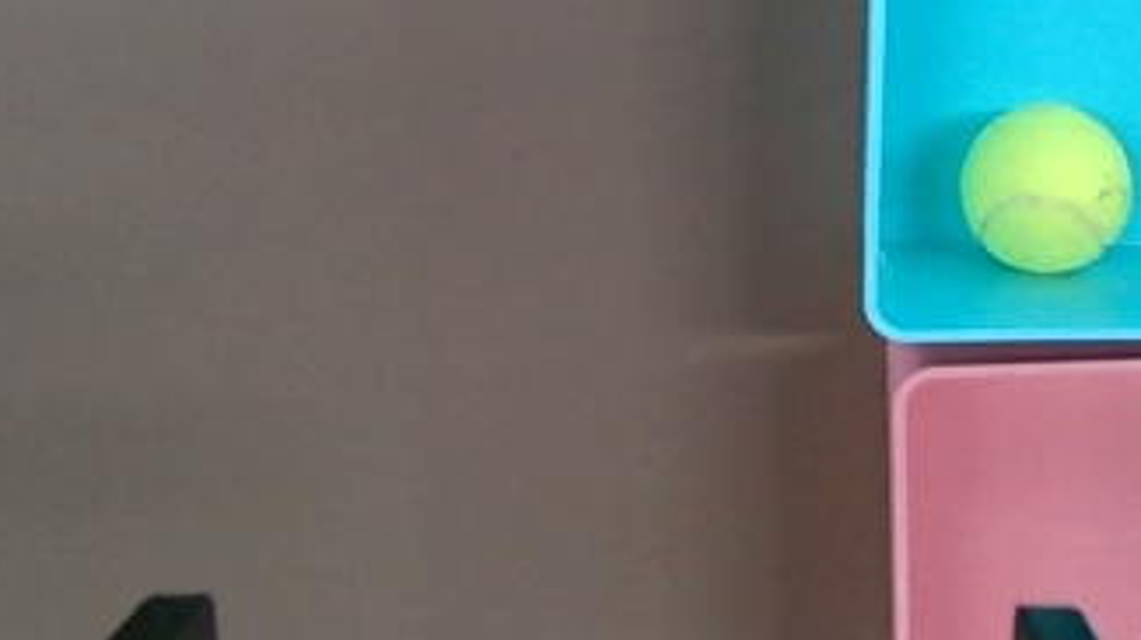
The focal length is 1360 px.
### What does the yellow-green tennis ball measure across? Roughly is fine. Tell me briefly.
The yellow-green tennis ball has a width of 0.06 m.

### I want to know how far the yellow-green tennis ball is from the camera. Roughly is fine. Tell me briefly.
The yellow-green tennis ball appears at a camera distance of 0.51 m.

